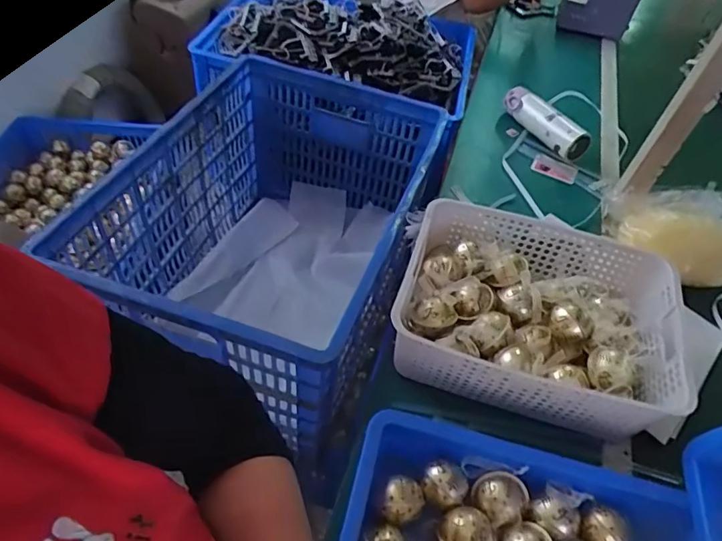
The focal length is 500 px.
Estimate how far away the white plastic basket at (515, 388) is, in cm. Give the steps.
Edges: (391, 311), (694, 398)
Actual span ≈ 43.7 cm
Span in the image = √((694 - 391)² + (398 - 311)²) = 315 px
Depth = focal length × actual span / span in the image = 500 × 43.7 / 315 = 69.4 cm
